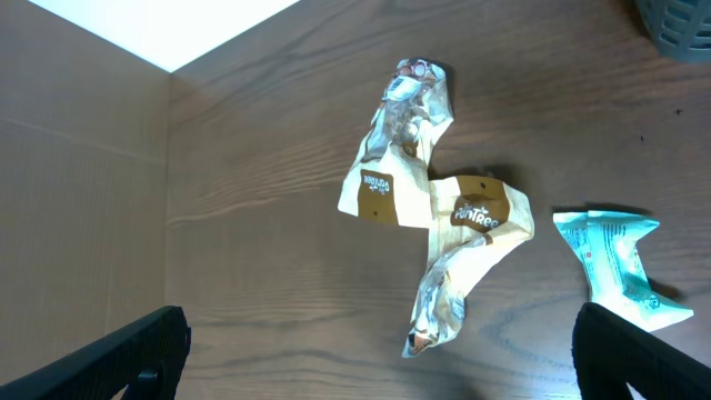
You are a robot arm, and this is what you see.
1. What's the range from the camera to the spot at (243, 359)?
(a) 10 in
(b) 5 in
(c) 22 in
c
2. distance camera the spot at (648, 358)
(a) 4 in
(b) 3 in
b
3. What depth does the camera see the spot at (187, 183) at?
(a) 13 in
(b) 59 in
(c) 28 in
(d) 6 in
c
4. What's the range from the camera to the spot at (622, 83)?
(a) 15 in
(b) 30 in
(c) 7 in
a
5. Give me the depth of the spot at (461, 71).
(a) 18 in
(b) 40 in
(c) 86 in
a
